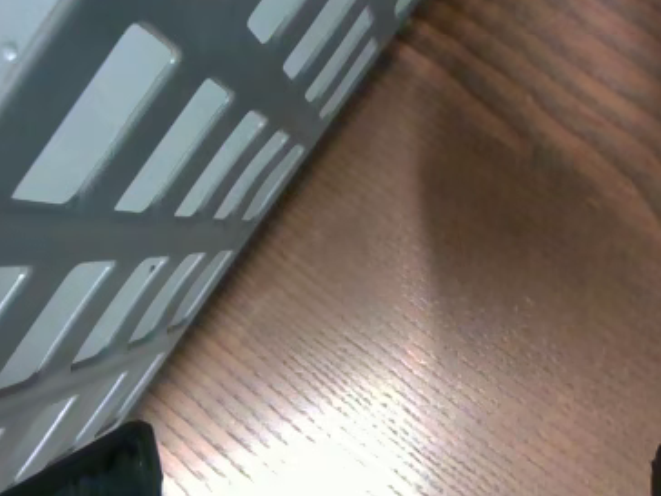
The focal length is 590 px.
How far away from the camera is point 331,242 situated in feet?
0.724

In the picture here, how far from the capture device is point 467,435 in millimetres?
204

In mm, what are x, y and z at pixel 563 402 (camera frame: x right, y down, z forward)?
(81, 54, 197)

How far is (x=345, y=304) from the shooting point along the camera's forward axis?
0.218 meters

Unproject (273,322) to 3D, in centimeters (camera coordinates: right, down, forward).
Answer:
(-2.0, 2.8, 22.4)

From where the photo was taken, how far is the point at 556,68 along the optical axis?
0.204 m

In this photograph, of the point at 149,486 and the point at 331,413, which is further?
the point at 331,413

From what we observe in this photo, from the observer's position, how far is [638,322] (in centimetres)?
19.2

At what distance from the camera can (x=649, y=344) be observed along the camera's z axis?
0.627 ft

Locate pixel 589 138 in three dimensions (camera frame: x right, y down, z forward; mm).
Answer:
(92, -39, 200)

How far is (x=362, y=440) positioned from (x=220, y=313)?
0.071 meters

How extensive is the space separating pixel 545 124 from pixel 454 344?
0.085 m

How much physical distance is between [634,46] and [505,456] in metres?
0.153

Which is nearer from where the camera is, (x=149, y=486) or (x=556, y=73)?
(x=149, y=486)

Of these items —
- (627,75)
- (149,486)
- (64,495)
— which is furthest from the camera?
(627,75)

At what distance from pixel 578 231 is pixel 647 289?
3.1 centimetres

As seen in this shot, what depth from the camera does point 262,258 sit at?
0.227m

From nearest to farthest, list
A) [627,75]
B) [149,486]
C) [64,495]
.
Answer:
[64,495] < [149,486] < [627,75]

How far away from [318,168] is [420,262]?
52 mm

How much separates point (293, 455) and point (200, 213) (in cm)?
9.9

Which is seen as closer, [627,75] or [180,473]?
[627,75]

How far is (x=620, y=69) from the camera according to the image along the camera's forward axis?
0.653ft

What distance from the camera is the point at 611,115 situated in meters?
0.199
